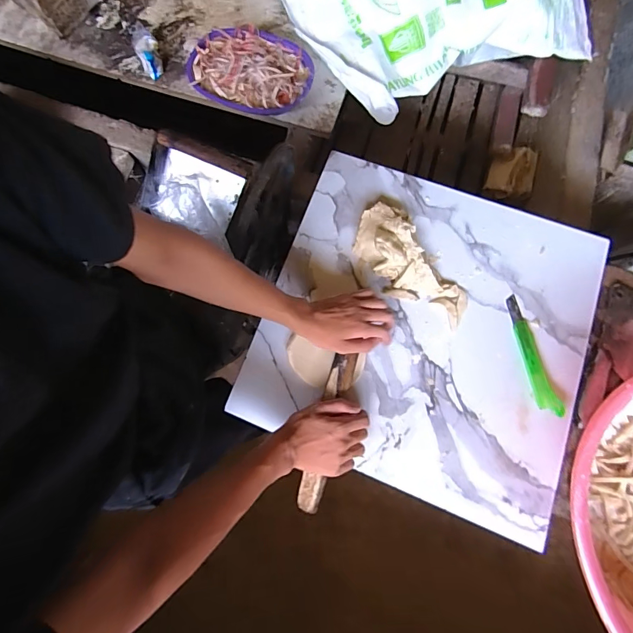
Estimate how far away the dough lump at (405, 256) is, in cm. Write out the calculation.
Edges: (354, 240), (467, 301)
Real span across the line of sight: about 21.1 cm
Apparent span = sqrt((467 - 354)^2 + (301 - 240)^2) = 128 px
Focal length: about 400 px
Distance = focal length * real span / apparent span = 400 * 21.1 / 128 = 65.9 cm
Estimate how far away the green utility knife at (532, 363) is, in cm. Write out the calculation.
Edges: (507, 298), (560, 417)
Real span across the line of sight: about 20.5 cm
Apparent span = sqrt((560 - 507)^2 + (417 - 298)^2) = 130 px
Distance = focal length * real span / apparent span = 400 * 20.5 / 130 = 63.1 cm
